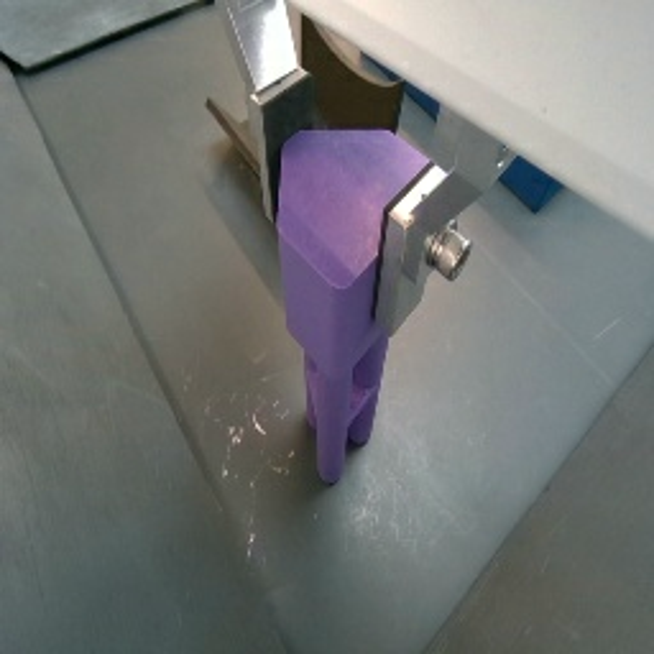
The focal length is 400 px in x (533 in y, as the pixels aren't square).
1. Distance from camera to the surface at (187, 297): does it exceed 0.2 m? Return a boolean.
true
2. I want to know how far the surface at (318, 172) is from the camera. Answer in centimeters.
roughly 13.1 cm
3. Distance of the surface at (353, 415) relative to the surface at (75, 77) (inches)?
roughly 15.3 in
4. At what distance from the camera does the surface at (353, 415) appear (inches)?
roughly 8.2 in
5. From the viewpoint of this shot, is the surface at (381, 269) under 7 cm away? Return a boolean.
false
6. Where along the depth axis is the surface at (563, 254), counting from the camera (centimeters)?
roughly 32.5 cm
